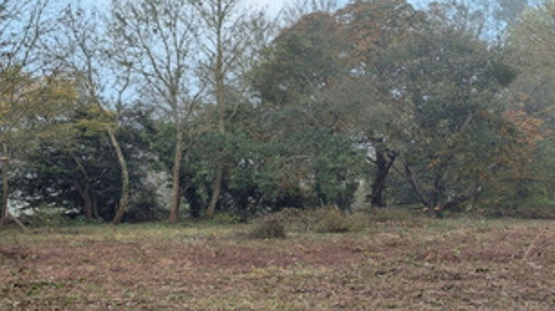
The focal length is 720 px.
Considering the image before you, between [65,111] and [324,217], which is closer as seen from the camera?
[324,217]

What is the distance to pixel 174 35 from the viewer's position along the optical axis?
2507 centimetres

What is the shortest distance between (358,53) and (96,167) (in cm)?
1036

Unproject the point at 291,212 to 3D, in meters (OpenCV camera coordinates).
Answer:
(0.50, 1.80, 22.51)

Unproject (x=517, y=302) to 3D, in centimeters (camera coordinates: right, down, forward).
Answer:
(294, 180, 837)

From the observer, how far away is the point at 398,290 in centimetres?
957

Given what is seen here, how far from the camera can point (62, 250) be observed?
15.6 meters

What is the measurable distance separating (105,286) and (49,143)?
15591 millimetres

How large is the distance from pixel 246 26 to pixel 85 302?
1777 centimetres

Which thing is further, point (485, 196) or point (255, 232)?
point (485, 196)

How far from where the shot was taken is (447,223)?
22307mm

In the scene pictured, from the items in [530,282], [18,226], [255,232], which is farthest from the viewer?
[18,226]

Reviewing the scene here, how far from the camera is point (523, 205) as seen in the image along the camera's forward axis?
27.8 metres

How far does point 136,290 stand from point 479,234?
412 inches

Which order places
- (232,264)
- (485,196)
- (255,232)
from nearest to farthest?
(232,264)
(255,232)
(485,196)

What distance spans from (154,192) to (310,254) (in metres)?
14.1

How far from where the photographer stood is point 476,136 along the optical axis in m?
25.4

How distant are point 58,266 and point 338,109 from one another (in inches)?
534

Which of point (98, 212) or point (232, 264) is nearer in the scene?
point (232, 264)

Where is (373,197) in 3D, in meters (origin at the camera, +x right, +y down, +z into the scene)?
(3.60, 1.59, 26.45)

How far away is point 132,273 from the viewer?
38.3 ft

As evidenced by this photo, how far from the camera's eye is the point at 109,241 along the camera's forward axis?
1804cm

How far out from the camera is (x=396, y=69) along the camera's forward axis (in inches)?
1019
